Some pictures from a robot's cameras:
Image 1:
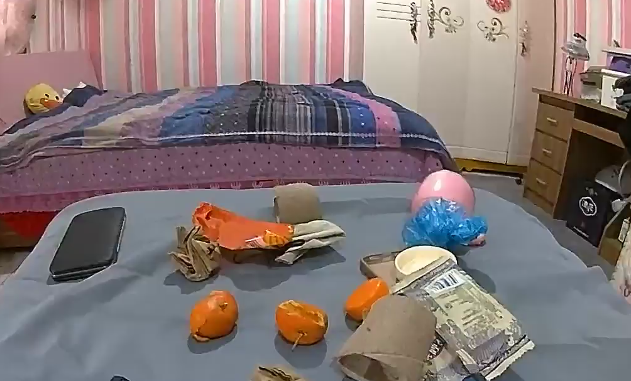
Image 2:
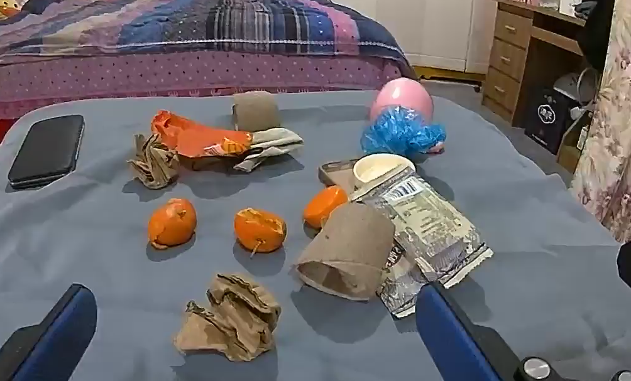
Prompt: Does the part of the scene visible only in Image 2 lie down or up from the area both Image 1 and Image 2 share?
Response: down

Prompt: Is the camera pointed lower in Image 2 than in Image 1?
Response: yes

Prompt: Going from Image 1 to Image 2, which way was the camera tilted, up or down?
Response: down

